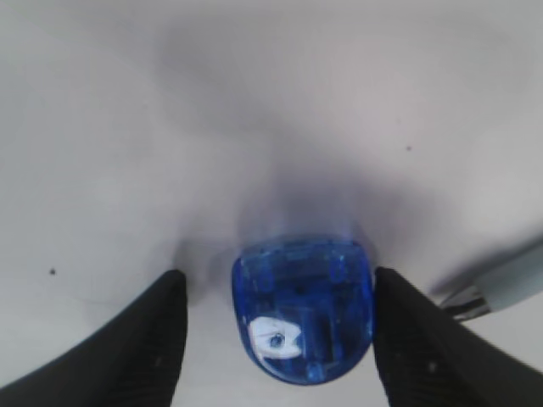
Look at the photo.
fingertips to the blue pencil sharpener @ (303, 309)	1.6 cm
